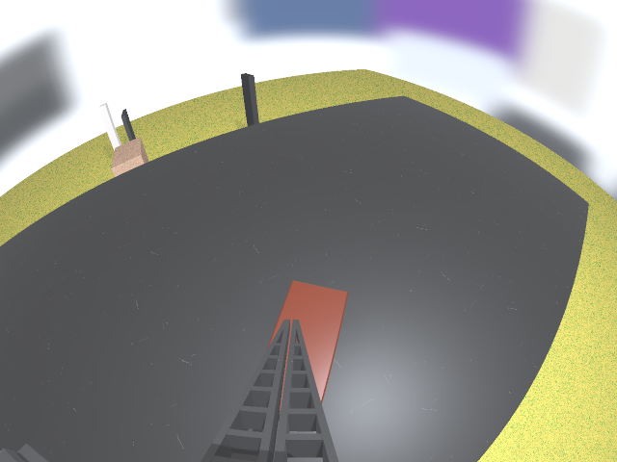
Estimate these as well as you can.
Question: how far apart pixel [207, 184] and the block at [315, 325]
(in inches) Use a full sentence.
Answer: Pixel [207, 184] and the block at [315, 325] are 13.9 inches apart.

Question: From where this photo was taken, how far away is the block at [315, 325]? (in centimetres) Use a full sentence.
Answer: The camera sees the block at [315, 325] at a depth of 21.9 centimetres.

